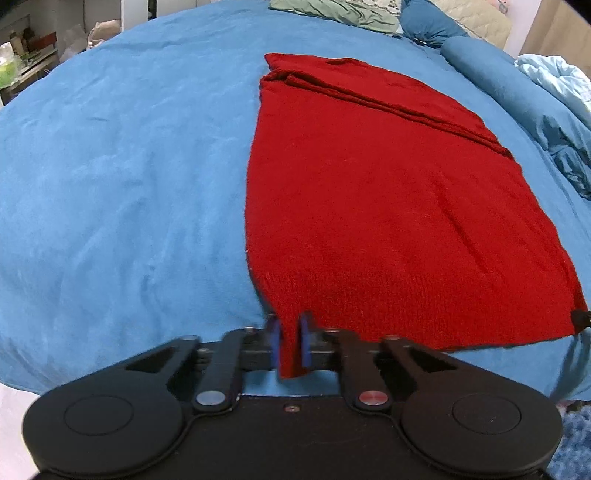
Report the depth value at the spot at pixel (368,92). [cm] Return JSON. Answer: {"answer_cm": 32.4}
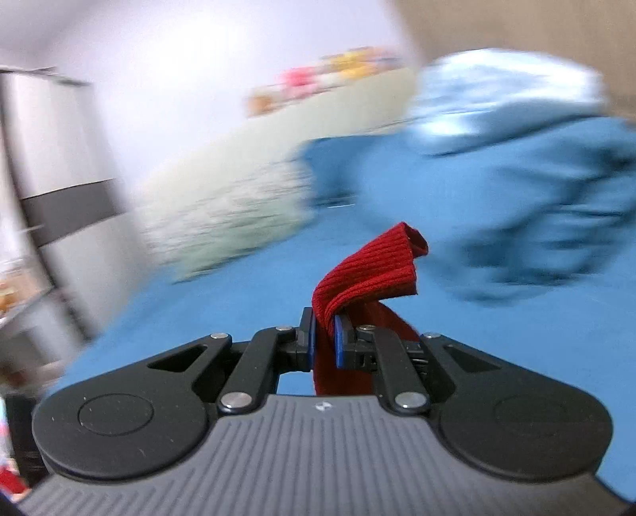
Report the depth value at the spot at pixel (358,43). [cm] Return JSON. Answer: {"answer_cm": 130.6}
